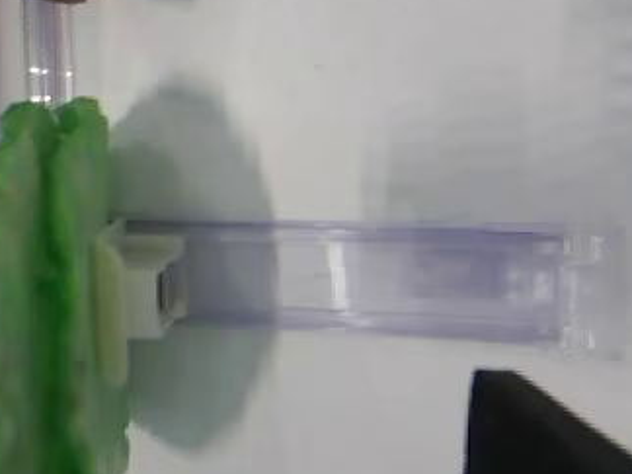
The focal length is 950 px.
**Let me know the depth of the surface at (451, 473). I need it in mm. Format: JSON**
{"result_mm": 301}

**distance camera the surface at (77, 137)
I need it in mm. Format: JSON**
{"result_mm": 230}

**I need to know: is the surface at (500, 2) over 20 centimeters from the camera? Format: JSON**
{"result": true}

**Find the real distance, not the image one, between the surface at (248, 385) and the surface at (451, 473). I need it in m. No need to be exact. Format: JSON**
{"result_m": 0.07}

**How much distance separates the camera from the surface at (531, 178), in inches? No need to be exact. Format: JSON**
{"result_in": 11}

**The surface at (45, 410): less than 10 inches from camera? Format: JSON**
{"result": true}

